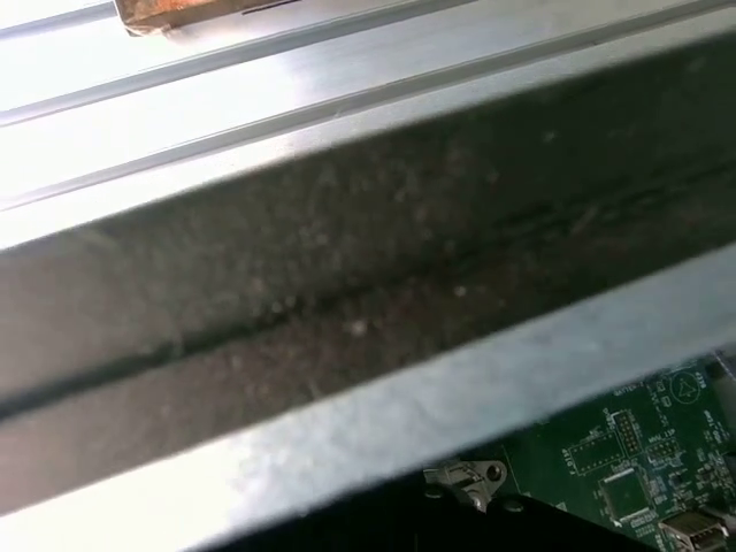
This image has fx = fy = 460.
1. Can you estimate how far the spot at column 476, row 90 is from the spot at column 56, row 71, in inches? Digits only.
7.6
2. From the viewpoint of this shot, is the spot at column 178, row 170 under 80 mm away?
No.
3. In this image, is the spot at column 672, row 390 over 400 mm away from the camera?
No.
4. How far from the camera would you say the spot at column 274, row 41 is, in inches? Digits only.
8.4
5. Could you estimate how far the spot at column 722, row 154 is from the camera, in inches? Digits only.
1.1
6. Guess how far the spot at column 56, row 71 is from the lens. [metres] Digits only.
0.204
